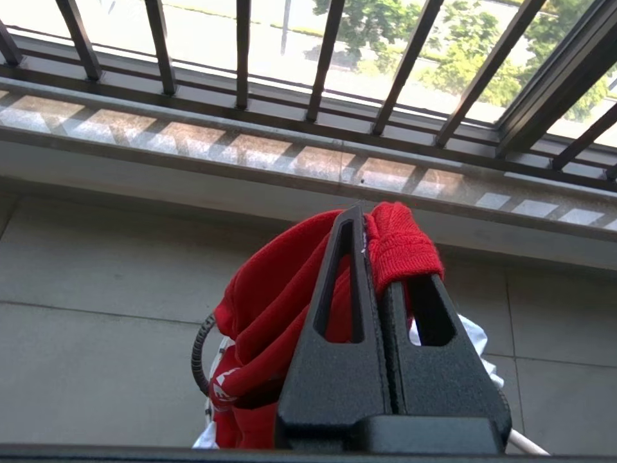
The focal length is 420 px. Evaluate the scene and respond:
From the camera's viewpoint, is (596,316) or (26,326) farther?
(596,316)

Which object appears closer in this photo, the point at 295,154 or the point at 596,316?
the point at 295,154

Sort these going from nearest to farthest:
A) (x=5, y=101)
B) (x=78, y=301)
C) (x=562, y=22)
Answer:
(x=562, y=22) < (x=5, y=101) < (x=78, y=301)

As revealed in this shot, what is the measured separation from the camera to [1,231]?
37.77 inches

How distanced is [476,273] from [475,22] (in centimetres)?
65.7

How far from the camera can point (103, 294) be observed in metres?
0.930

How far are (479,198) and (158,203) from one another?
0.705m

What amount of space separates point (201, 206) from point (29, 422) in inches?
20.91

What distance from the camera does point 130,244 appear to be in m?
0.984

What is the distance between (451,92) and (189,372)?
2.514 ft

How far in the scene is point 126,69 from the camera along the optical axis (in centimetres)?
77.2

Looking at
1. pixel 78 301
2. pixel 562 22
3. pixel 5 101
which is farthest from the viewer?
pixel 78 301

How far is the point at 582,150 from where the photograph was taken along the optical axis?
0.780m

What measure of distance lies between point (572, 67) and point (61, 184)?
1016 mm

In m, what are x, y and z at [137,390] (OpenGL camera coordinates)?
(-0.344, -0.322, -0.858)

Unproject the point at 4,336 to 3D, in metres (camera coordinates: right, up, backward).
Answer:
(-0.612, -0.213, -0.871)

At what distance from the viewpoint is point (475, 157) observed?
819 millimetres

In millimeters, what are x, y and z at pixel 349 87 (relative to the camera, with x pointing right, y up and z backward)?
(79, 274, -796)

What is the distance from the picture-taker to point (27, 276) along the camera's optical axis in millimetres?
927

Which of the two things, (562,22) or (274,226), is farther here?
(274,226)

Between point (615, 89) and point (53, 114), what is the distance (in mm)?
1007

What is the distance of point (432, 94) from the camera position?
2.562 ft

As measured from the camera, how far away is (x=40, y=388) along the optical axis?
839 millimetres
